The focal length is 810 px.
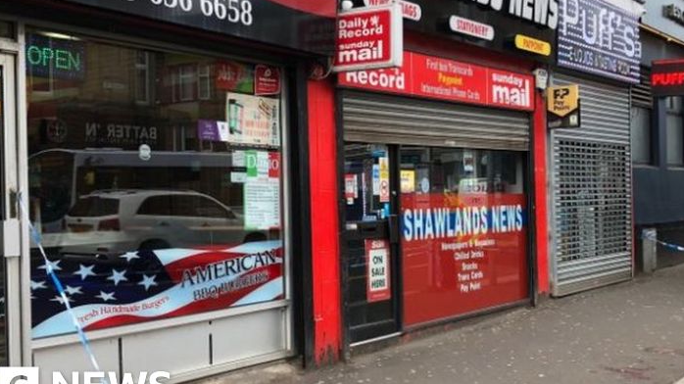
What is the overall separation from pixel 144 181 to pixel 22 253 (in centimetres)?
110

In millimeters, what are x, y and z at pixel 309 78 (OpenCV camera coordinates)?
(-278, -965, 6935)

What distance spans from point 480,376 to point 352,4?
11.0 feet

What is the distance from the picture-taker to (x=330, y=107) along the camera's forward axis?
7137 mm

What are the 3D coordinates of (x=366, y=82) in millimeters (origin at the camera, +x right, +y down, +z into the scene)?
(230, -1000, 7426)

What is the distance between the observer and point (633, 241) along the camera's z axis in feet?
41.3

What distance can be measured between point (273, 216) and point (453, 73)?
2.90 m

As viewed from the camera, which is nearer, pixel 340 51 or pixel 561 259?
pixel 340 51

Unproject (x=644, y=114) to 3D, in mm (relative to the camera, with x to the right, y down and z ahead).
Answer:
(5298, -1363, 14013)

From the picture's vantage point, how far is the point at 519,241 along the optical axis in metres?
9.88

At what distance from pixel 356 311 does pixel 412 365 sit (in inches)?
30.3

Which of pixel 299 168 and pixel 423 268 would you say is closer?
pixel 299 168

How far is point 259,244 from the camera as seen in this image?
6714mm

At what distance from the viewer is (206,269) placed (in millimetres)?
6263

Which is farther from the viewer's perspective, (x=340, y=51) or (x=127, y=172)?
(x=340, y=51)

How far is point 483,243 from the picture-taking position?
921cm

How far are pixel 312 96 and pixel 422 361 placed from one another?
250cm

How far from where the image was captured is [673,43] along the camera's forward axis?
47.3ft

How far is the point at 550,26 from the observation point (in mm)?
10165

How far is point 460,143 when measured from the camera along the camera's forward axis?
8.80 m

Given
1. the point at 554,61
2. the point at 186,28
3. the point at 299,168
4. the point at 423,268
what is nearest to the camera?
the point at 186,28

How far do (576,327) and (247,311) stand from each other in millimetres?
3828

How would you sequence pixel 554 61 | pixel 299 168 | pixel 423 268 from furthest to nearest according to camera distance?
pixel 554 61
pixel 423 268
pixel 299 168
